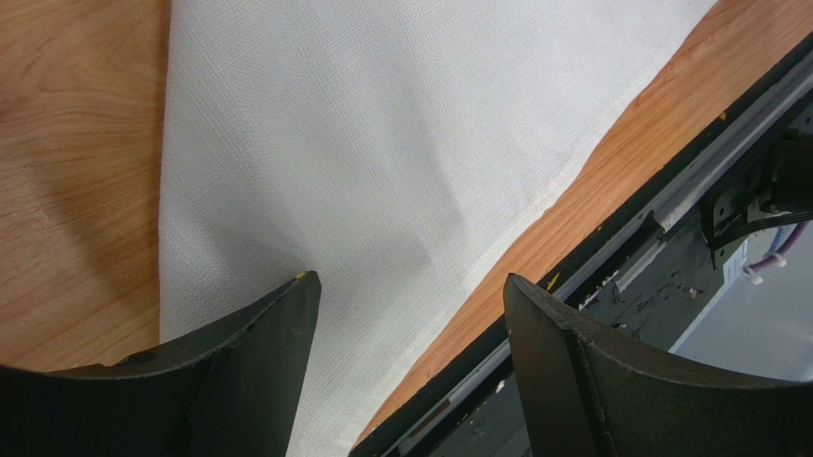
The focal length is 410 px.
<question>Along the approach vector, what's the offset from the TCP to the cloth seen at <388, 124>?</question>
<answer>about 48 millimeters</answer>
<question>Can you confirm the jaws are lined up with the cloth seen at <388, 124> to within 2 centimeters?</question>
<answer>nope</answer>
